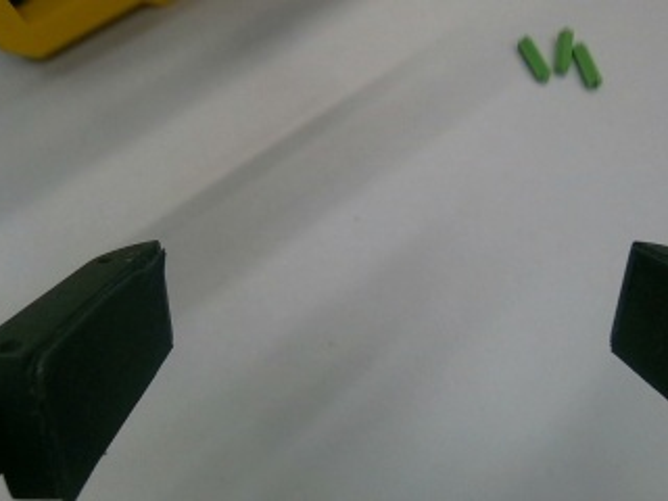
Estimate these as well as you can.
If you stretched a string from the point at (629, 136) straight to the point at (654, 249), how long would it be?
[1] 10.9 inches [2] 20.3 inches [3] 5.8 inches
[3] 5.8 inches
If you stretched a string from the point at (347, 266) straight to the point at (454, 232), how long would it be?
[1] 1.0 inches [2] 1.8 inches
[2] 1.8 inches
If you stretched a string from the point at (604, 109) straight to the point at (312, 201), how long would it be?
[1] 10.2 inches [2] 5.6 inches [3] 33.2 inches [4] 18.3 inches
[2] 5.6 inches
From the camera, how far is the point at (604, 109)?
[1] 5.7 inches [2] 11.7 inches [3] 4.0 inches [4] 8.1 inches
[4] 8.1 inches
What's the distance from my viewpoint to the point at (629, 136)?
[1] 4.0 inches [2] 5.6 inches [3] 7.9 inches [4] 11.1 inches
[3] 7.9 inches
How much distance separates the camera from the point at (347, 266)?
[1] 7.2 inches [2] 12.1 inches
[1] 7.2 inches
